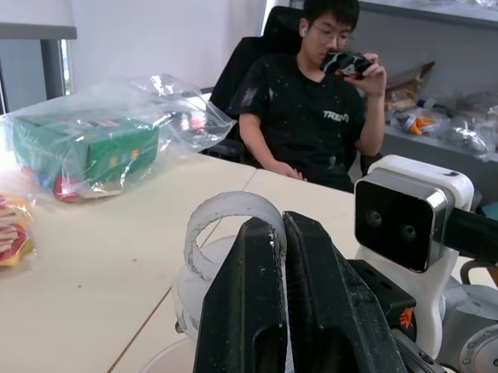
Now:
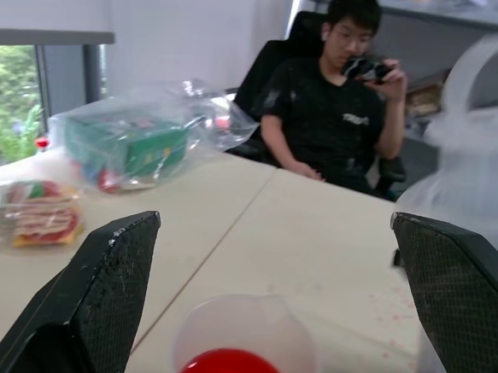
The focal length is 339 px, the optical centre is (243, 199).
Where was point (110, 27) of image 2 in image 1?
[71, 22]
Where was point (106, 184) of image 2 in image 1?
[63, 193]
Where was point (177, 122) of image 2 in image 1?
[145, 120]
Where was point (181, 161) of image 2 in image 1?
[151, 164]
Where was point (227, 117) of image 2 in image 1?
[201, 115]
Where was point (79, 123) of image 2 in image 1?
[30, 123]
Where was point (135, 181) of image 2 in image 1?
[97, 188]
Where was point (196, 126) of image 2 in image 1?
[167, 125]
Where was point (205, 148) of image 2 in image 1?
[178, 149]
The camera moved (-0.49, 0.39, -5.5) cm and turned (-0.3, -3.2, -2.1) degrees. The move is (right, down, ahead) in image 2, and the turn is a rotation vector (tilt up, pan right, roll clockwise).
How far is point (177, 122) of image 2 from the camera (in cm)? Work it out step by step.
Match in image 1: (145, 120)
Lens distortion: small
With the camera's turn undone = (145, 120) rotated by (0.3, 3.2, 2.1) degrees = (168, 116)
Parallax in x = 168 - 177 = -9 px, too small to triangulate
Depth ≈ 63.7 cm
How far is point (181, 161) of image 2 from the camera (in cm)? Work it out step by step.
Match in image 1: (151, 164)
Lens distortion: small
With the camera's turn undone = (151, 164) rotated by (0.3, 3.2, 2.1) degrees = (172, 160)
Parallax in x = 172 - 181 = -9 px, too small to triangulate
Depth ≈ 64.9 cm
